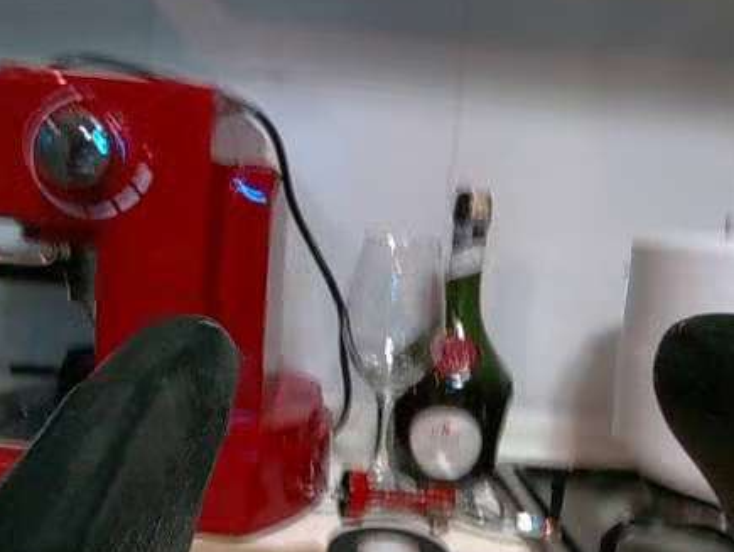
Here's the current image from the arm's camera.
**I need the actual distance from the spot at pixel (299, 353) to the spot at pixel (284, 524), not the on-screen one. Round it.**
About 0.19 meters

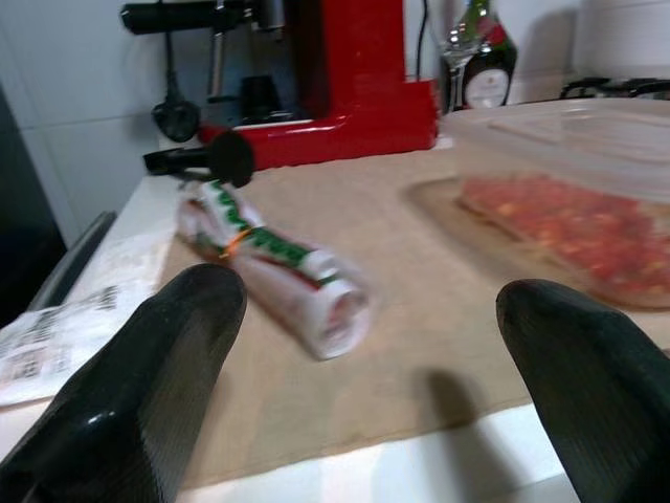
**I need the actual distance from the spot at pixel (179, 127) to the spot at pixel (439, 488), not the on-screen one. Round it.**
About 0.45 meters

